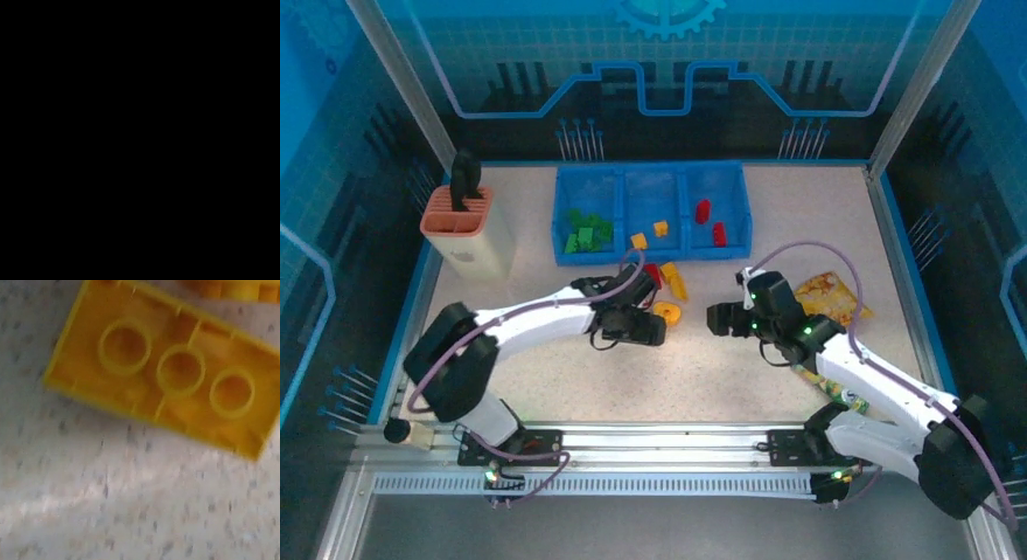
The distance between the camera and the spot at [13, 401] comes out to 12.3 centimetres.
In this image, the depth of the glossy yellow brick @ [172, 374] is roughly 11.0 centimetres.
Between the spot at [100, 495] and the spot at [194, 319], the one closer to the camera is the spot at [194, 319].
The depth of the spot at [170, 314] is 10.5 centimetres.
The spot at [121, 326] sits 10.3 centimetres from the camera.
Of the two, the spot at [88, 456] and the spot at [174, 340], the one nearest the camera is the spot at [174, 340].
